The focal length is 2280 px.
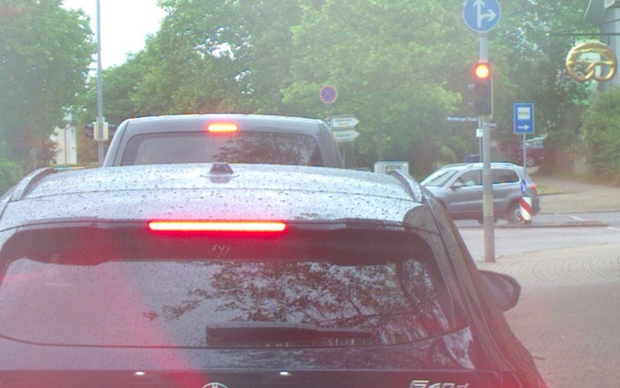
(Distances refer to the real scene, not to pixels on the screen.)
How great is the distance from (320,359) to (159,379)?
380 millimetres

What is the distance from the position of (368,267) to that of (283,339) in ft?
0.86

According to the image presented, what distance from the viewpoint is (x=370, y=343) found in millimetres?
5294

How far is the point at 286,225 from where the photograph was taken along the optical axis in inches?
209

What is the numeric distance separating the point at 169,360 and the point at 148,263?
0.77 feet

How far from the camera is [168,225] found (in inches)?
208

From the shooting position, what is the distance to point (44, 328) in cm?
529

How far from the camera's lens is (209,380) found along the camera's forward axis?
5.28 metres

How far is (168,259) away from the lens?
533 cm

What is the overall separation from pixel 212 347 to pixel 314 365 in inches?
9.6

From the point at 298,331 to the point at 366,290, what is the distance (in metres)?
0.19

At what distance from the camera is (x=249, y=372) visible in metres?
5.31

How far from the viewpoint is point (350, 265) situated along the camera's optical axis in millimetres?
5338

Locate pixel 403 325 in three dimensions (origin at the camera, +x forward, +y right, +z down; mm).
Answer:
(5346, 219, 307)

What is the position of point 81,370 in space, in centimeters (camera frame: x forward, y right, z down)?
(530, -53, 41)

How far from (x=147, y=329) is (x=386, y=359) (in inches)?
22.3

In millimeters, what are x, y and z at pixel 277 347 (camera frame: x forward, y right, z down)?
(5244, -76, 350)

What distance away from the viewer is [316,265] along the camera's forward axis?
5321 millimetres
